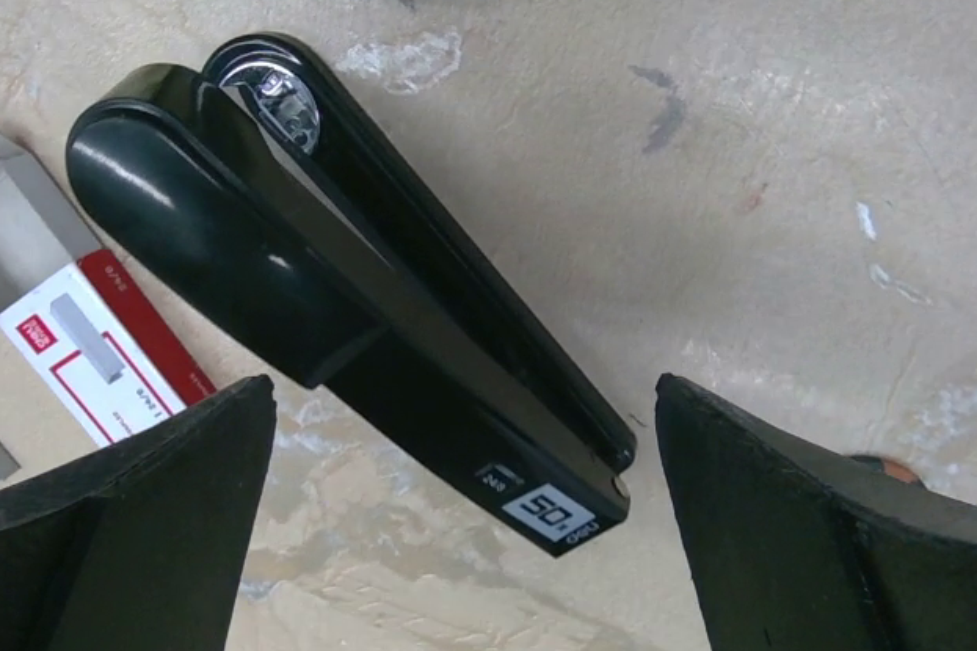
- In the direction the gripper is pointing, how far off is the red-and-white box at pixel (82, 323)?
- approximately 4.7 centimetres
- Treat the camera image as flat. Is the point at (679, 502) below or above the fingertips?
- below
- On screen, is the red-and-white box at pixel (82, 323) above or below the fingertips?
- above
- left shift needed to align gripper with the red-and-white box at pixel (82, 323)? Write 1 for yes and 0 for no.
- 1
